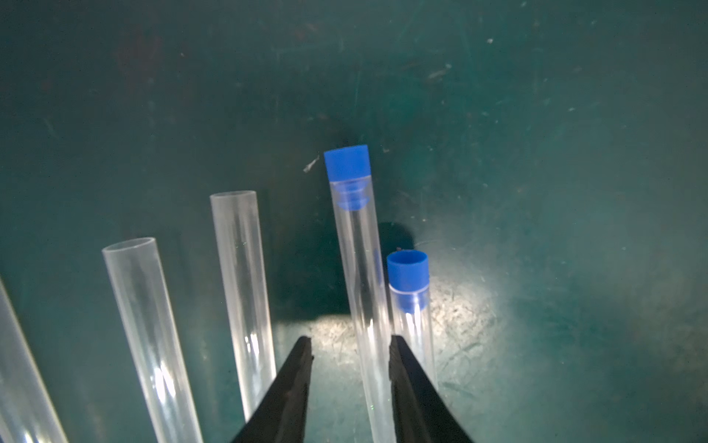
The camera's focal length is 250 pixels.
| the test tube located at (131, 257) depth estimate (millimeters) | 98 |
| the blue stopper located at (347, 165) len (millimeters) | 15 |
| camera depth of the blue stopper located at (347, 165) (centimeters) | 8.2 |
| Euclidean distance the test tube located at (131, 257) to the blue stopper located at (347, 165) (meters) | 0.093 |
